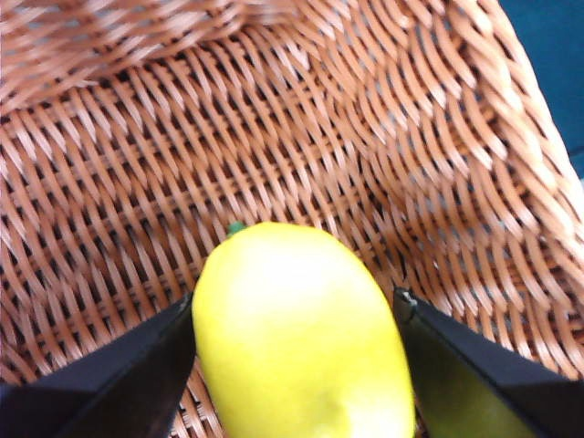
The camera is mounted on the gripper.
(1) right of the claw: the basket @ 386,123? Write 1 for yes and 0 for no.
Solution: 1
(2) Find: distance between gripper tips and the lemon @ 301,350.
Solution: 4 centimeters
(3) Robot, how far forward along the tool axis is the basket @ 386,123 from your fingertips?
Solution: 3 centimeters
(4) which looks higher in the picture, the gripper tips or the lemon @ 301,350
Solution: the gripper tips
